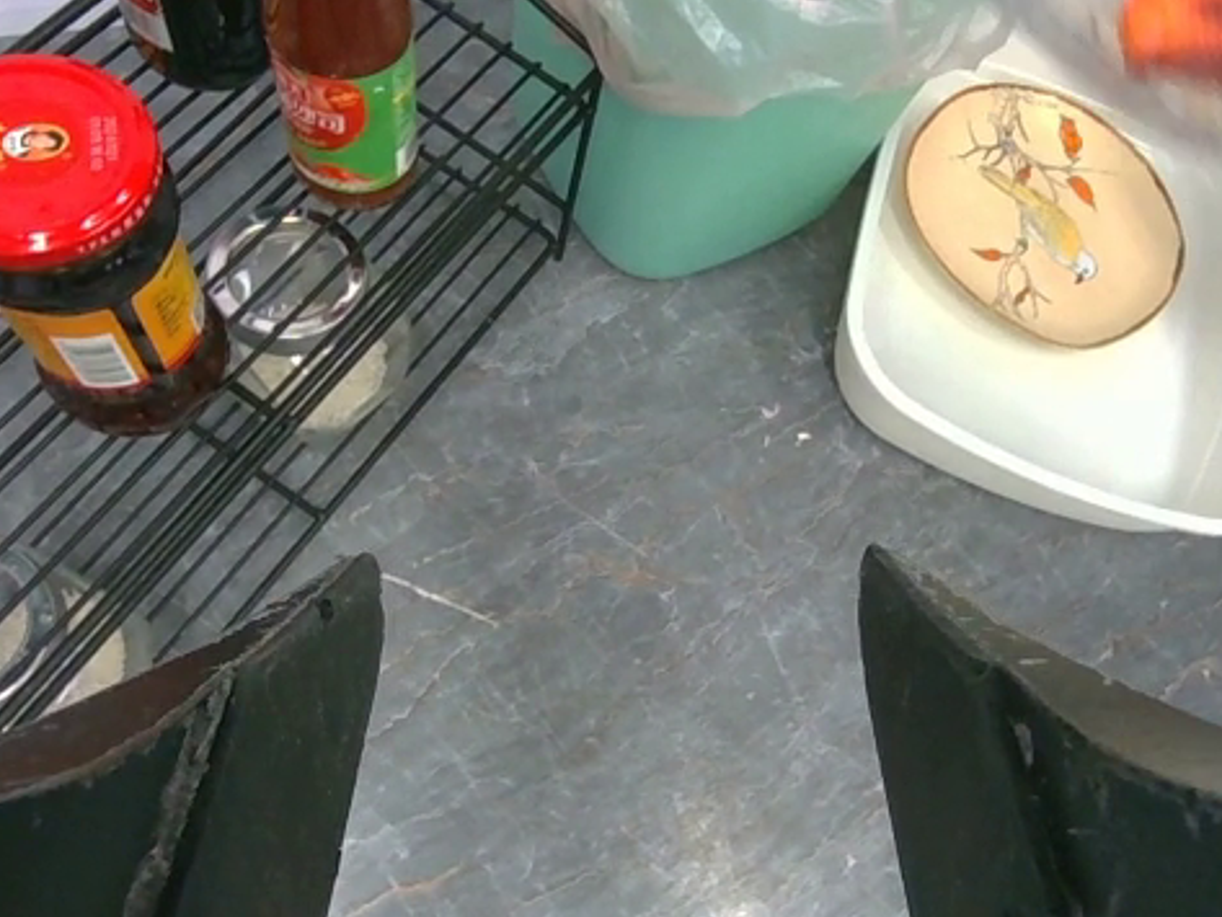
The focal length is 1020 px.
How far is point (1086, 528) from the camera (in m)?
0.615
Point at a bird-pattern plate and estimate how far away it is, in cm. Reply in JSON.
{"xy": [1034, 200], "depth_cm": 68.3}
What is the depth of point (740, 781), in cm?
52.1
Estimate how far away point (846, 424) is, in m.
0.608
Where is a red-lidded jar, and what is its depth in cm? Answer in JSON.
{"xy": [29, 164], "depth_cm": 26.6}
